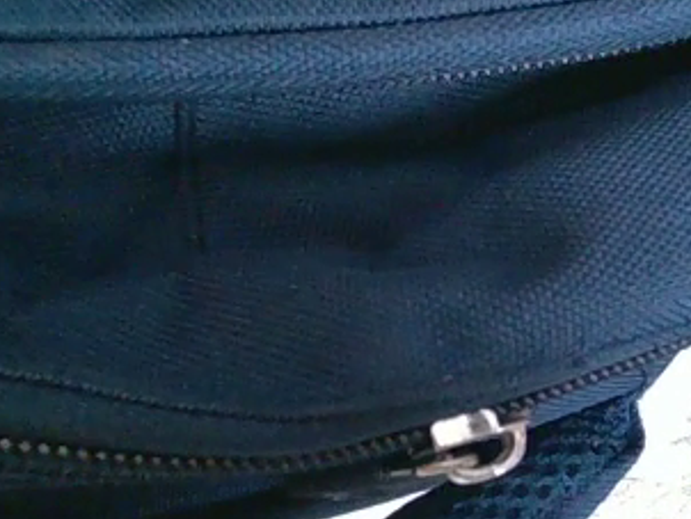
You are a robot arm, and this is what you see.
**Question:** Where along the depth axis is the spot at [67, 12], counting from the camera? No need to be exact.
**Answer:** 9cm

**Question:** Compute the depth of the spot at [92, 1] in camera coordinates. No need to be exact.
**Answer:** 9cm

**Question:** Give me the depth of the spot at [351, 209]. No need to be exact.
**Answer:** 11cm

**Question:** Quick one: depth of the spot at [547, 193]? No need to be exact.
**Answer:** 10cm

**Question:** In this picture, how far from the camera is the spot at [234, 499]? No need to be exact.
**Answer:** 12cm

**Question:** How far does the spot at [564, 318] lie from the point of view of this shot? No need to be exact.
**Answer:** 10cm

